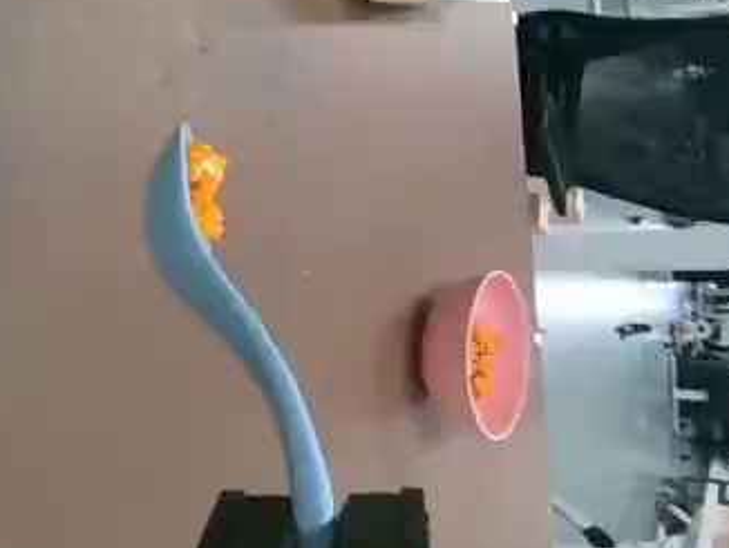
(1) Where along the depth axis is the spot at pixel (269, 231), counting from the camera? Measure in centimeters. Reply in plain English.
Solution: From the lens, the spot at pixel (269, 231) is about 50.5 centimeters away.
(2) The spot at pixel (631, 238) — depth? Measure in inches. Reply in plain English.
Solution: Along the camera's viewing axis, the spot at pixel (631, 238) is 101.0 inches out.
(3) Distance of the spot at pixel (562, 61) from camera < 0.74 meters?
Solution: No
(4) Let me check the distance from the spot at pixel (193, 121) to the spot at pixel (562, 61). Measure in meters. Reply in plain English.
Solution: The real-world distance between the spot at pixel (193, 121) and the spot at pixel (562, 61) is approximately 1.427 meters.
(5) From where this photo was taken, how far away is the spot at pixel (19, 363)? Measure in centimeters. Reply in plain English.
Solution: In camera coordinates, the spot at pixel (19, 363) has a depth of 34.6 centimeters.
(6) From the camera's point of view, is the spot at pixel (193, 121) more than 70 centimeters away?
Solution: No
